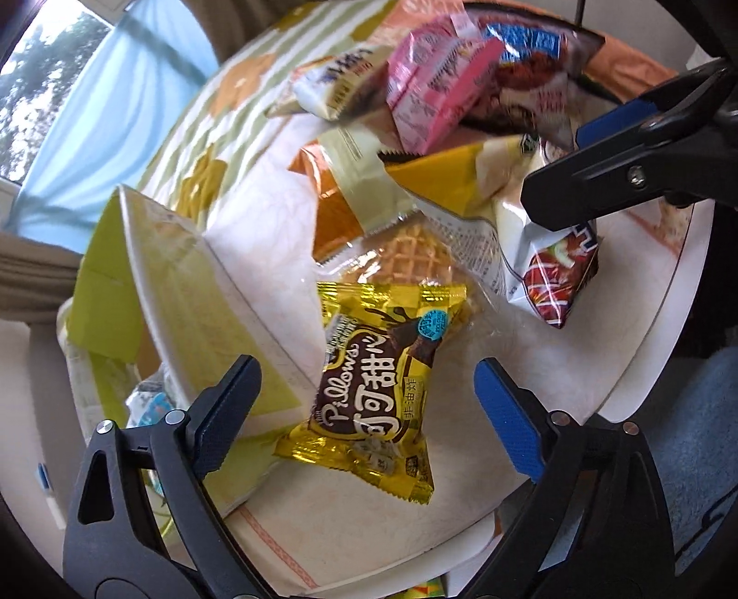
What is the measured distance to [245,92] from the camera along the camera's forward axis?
2.298ft

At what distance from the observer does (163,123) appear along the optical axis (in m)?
0.888

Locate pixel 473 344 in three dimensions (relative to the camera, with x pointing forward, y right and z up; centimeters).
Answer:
(17.7, 6.9, -4.1)

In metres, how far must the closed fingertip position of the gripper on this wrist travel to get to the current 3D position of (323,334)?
0.100

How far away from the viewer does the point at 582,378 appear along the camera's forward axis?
5.53 inches

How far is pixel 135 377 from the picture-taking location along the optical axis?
0.987 ft

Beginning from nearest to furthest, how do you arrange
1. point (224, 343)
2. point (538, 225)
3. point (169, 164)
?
point (538, 225) → point (224, 343) → point (169, 164)

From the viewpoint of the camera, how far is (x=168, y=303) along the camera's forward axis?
14.9cm

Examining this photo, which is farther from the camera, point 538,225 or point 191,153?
point 191,153

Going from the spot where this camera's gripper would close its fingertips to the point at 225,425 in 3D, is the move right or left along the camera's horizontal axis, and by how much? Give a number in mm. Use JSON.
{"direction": "left", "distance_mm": 46}

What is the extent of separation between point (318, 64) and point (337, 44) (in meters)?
0.606

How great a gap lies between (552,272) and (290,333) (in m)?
0.203

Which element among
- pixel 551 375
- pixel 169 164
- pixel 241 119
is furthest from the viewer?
pixel 169 164

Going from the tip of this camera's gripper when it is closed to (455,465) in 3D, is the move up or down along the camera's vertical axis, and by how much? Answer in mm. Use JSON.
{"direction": "down", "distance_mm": 95}

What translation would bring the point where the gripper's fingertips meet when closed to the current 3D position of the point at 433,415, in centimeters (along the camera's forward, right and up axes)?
(4.9, 4.6, -5.8)

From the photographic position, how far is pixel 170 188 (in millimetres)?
769

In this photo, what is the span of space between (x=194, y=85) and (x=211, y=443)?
1469mm

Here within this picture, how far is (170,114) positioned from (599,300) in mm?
1515

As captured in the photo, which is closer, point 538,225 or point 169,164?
point 538,225

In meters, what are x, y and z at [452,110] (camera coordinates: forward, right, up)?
(0.159, 0.056, 0.115)

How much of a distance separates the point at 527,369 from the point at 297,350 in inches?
7.02

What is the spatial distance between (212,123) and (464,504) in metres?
1.080

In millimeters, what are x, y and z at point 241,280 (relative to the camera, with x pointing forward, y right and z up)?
(274, -132, 3)

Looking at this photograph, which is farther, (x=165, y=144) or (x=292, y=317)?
(x=165, y=144)

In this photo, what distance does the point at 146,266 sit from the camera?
0.498 feet

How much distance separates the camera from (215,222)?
316 millimetres

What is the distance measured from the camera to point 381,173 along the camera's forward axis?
0.575 feet
